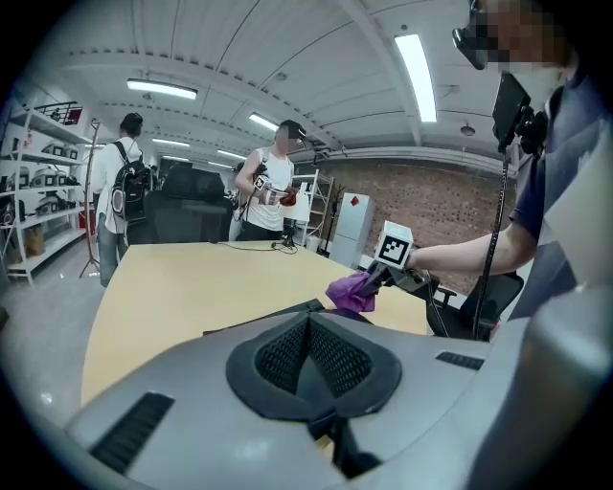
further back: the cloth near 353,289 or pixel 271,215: Pixel 271,215
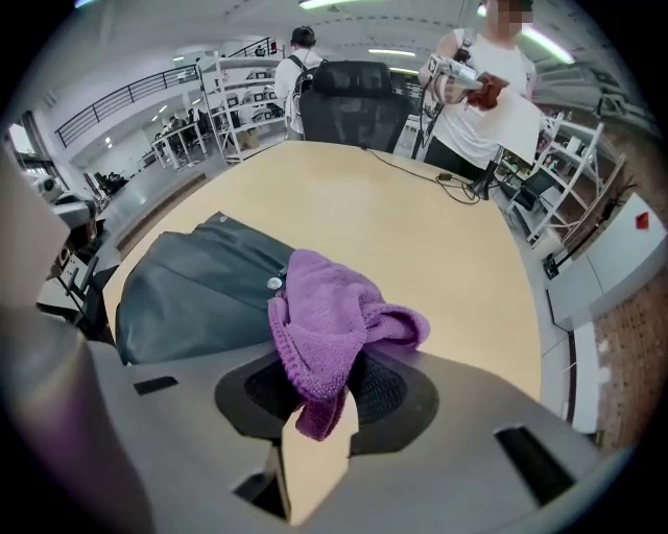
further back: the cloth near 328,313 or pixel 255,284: Pixel 255,284
